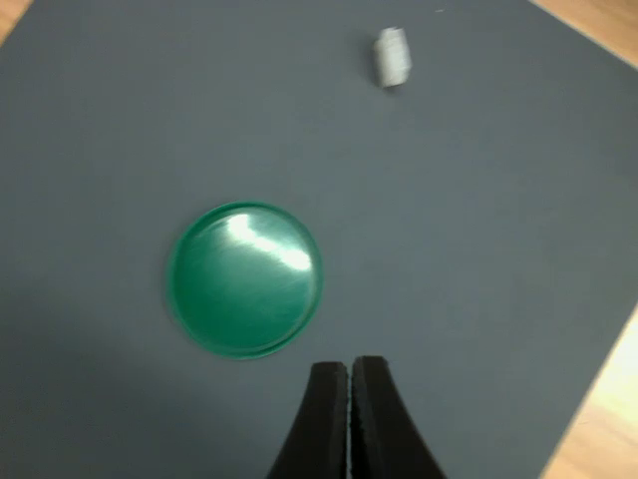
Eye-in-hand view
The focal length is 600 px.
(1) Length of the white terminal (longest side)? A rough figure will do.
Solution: About 3 centimeters, I think.
